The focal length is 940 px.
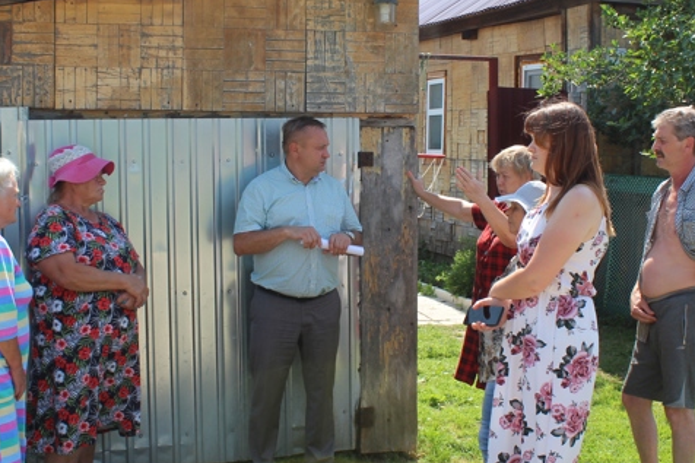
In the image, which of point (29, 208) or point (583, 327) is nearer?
point (583, 327)

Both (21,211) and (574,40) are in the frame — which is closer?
(21,211)

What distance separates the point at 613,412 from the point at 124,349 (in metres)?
3.49

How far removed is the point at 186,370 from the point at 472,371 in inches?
59.2

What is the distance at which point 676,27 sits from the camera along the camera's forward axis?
282 inches

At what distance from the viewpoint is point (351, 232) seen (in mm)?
4920

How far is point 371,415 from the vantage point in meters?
5.45

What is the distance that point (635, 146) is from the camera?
899 cm

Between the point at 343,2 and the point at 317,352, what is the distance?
1.92 metres

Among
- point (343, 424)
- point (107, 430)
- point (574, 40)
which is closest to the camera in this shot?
point (107, 430)

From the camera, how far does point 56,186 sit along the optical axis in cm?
434

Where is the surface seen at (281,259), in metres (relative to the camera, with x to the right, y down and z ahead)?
(-0.33, 0.14, 4.71)

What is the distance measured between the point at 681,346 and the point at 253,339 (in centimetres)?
207

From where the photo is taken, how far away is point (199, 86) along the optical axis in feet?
16.4

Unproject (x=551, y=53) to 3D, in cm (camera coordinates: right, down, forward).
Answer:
(217, -190, 991)

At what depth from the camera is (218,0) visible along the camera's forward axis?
4972mm

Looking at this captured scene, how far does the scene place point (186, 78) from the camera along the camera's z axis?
4977 mm

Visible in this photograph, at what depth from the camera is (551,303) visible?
12.0ft

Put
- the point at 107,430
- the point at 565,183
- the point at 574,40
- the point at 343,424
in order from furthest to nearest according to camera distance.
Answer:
the point at 574,40
the point at 343,424
the point at 107,430
the point at 565,183

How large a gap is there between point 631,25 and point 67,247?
5585 mm

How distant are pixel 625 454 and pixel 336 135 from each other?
2487 millimetres

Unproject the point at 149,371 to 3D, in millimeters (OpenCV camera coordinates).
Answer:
(-1035, 729, 4971)

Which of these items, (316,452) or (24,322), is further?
(316,452)
